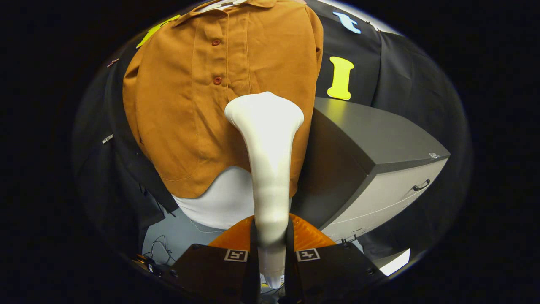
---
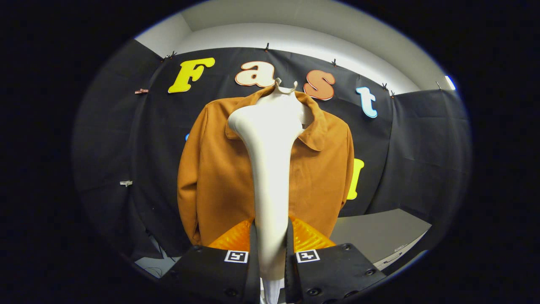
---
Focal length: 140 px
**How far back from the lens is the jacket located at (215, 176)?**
Roughly 28.2 cm.

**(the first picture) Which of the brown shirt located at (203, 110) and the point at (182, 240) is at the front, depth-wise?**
The brown shirt located at (203, 110).

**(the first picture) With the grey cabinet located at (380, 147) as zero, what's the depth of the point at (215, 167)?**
About 13.2 cm further away.

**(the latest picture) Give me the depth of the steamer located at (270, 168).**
It's about 11.6 cm away.

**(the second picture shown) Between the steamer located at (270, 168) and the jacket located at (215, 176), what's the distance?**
They're about 21.1 cm apart.

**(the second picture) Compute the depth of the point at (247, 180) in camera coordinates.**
I'd say 29.5 cm.

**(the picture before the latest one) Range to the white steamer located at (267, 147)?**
That's 12.1 cm.

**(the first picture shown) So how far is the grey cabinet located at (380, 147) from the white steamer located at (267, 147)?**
My estimate is 13.1 cm.

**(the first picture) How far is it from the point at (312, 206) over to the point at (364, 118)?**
My estimate is 22.8 cm.

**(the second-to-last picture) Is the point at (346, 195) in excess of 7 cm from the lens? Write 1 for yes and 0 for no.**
1

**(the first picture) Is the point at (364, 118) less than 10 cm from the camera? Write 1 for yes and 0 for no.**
0

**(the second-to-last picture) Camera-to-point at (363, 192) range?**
Roughly 14.2 cm from the viewpoint.

